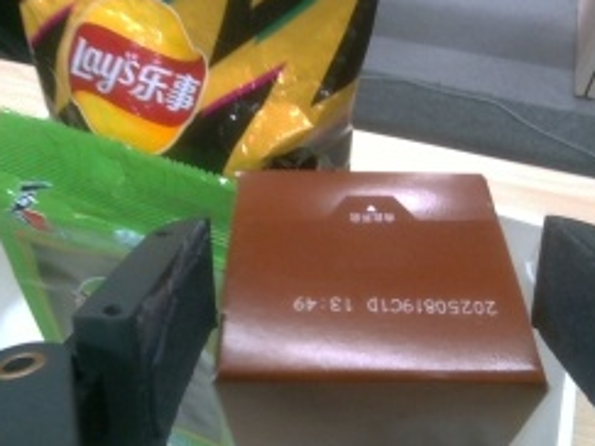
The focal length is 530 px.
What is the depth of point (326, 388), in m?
0.069
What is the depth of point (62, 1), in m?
0.191
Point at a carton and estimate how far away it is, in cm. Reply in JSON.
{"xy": [380, 373], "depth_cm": 7.2}
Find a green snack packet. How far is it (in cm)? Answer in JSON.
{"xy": [82, 194], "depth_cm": 17.8}
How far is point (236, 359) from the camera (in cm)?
6.9
